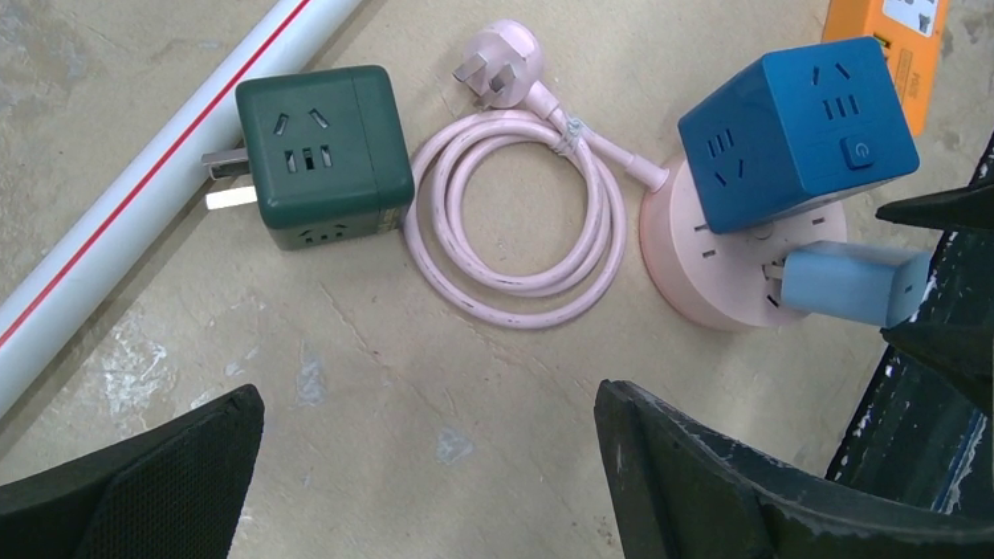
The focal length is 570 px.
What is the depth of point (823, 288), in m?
0.240
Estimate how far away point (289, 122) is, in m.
0.204
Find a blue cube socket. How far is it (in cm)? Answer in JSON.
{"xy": [797, 138], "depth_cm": 21.4}
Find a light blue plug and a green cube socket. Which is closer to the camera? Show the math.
Light blue plug: at (851, 281), depth ≈ 23.1 cm
Green cube socket: at (321, 122), depth ≈ 20.6 cm
Depths: 20.6 < 23.1
Closer: green cube socket
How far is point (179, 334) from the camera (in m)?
0.242
